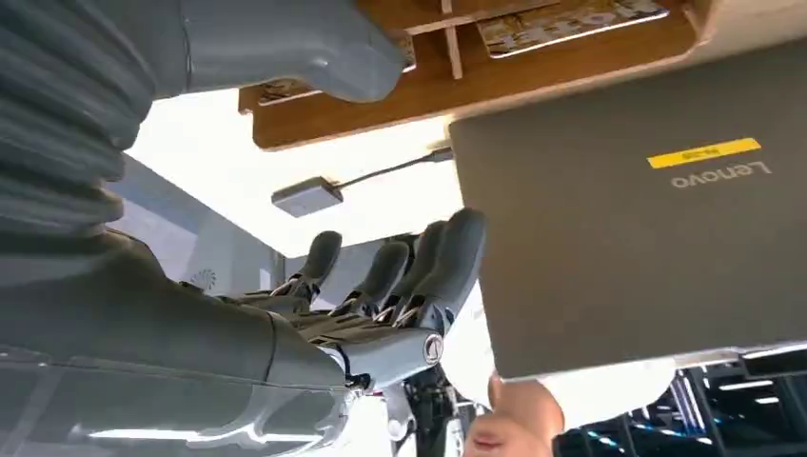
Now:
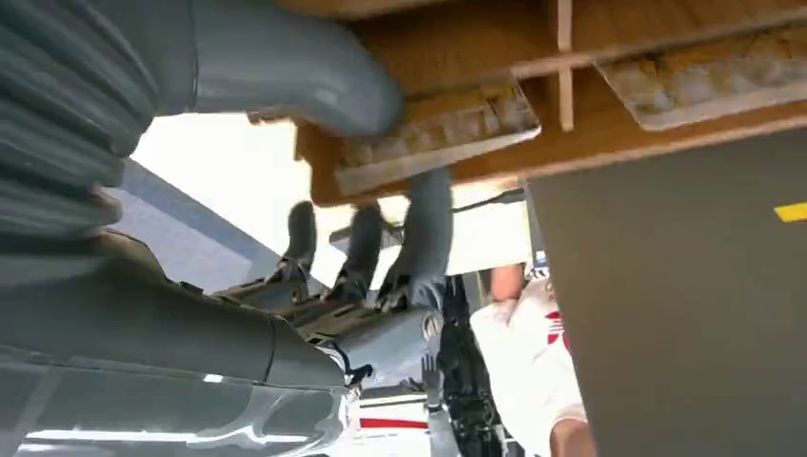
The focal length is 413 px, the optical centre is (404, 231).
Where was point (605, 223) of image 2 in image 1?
[514, 172]
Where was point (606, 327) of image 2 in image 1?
[509, 257]
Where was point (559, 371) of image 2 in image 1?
hidden
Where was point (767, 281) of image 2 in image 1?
[635, 214]
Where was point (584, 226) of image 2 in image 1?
[497, 175]
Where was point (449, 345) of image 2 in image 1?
hidden
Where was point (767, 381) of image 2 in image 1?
[625, 290]
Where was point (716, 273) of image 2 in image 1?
[598, 210]
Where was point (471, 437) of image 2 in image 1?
[423, 399]
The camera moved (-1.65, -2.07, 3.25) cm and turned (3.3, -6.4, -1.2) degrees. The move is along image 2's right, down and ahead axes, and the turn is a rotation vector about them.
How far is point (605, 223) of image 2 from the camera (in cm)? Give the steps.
Same point in image 1: (514, 172)
Lens distortion: small
With the camera's turn undone = (514, 172) rotated by (-3.3, 6.4, 1.2) degrees = (565, 197)
Parallax in x = 565 - 605 = -40 px
Pixels from centre = 565 - 404 = 161 px
Depth = (focal length * move right - pixels from centre * move ahead) / parallax = (413 * (-1.65) - 161 * 3.25) / (-40) = (-681.45 - 523.25) / (-40) = -1204.7 / (-40) = 30.1 cm
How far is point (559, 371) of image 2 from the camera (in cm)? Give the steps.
Same point in image 1: hidden, so can't triangulate
Depth by eye ≈ 74.0 cm
